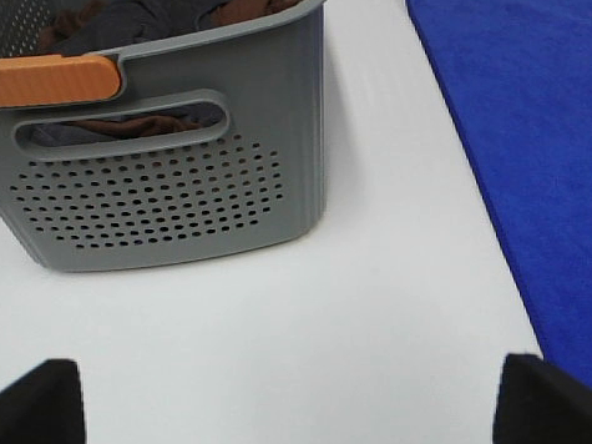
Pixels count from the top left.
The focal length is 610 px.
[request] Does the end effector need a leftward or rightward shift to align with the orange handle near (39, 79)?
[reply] left
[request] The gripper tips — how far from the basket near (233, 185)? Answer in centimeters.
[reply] 29
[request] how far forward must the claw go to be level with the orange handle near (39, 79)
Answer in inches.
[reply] 9
